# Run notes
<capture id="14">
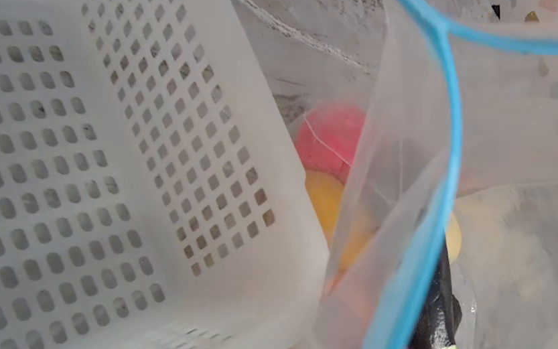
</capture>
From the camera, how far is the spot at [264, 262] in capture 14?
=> Roughly 229 millimeters
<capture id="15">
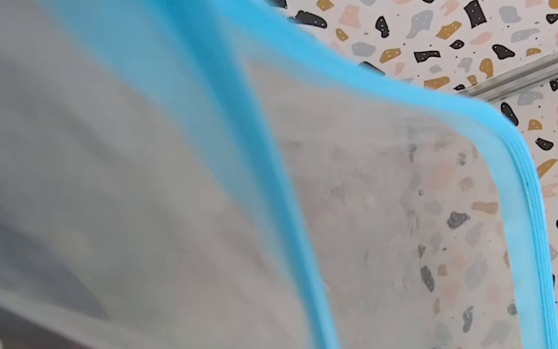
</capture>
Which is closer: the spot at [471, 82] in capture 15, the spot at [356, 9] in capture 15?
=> The spot at [356, 9] in capture 15
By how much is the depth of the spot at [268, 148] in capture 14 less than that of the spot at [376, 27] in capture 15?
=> 450 millimeters
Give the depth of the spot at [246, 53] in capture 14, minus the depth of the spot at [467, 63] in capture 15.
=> -498 millimeters
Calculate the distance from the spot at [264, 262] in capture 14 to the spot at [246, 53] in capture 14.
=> Roughly 94 millimeters
